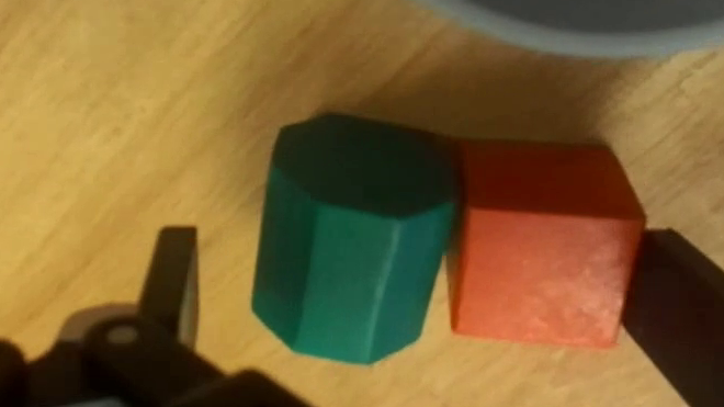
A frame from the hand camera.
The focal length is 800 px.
How far back from the lens is the green block?
Roughly 14.9 cm.
Looking at the red cube, how wide is it?
Probably around 3.3 cm.
dist the green block at column 358, row 247 to the red cube at column 542, row 259?
My estimate is 3.5 cm.
